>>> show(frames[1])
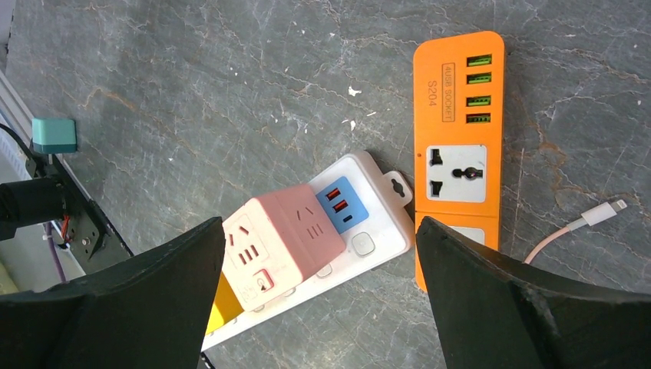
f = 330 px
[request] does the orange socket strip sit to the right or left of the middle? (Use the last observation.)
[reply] right
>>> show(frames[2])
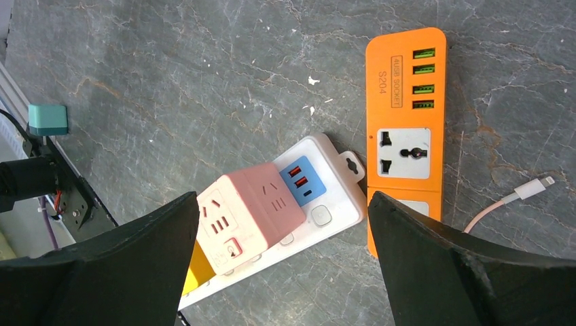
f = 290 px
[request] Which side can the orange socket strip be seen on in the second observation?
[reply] right
